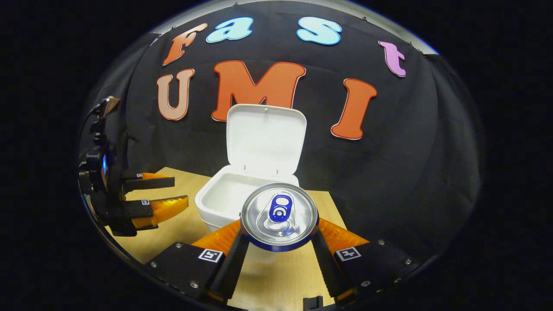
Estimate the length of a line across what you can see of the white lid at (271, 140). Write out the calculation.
True size ≈ 19.0 cm
Edge pixels: (226, 134), (302, 145)
Apparent size = √((302 - 226)² + (145 - 134)²) = 77 px
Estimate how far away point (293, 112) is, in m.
0.288
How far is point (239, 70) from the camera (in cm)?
33.0
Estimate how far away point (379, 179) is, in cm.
54.0
